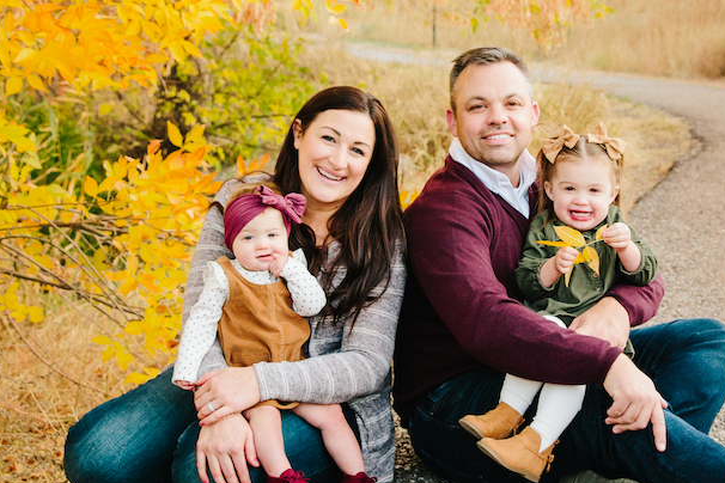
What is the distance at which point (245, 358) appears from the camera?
2497mm

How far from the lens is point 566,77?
9.04m

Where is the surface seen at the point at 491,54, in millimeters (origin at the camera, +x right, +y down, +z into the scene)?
(394, -571, 2824)

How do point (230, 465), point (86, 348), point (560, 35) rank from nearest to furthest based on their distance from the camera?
point (230, 465) < point (86, 348) < point (560, 35)

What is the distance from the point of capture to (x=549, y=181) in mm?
2811

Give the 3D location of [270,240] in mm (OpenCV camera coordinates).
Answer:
(-237, -2, 2455)

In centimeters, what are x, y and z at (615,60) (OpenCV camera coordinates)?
(468, -335, 1701)

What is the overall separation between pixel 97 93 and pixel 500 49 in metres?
5.24

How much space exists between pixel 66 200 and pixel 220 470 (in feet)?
4.43

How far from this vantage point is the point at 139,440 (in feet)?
8.40

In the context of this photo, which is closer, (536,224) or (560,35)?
(536,224)

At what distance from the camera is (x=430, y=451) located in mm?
2802

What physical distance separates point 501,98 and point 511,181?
26 centimetres

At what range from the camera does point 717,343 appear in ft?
8.89

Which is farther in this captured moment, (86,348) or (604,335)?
(86,348)

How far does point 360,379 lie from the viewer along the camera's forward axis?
2.49 metres

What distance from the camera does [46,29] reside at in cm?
244

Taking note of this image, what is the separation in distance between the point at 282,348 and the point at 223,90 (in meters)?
5.00

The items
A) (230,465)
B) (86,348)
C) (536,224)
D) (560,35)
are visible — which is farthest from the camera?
(560,35)

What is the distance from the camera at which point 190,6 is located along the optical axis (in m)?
2.89

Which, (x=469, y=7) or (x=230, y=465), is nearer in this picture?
(x=230, y=465)

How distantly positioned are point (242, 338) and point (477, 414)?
2.31 feet

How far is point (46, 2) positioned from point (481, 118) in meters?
1.30
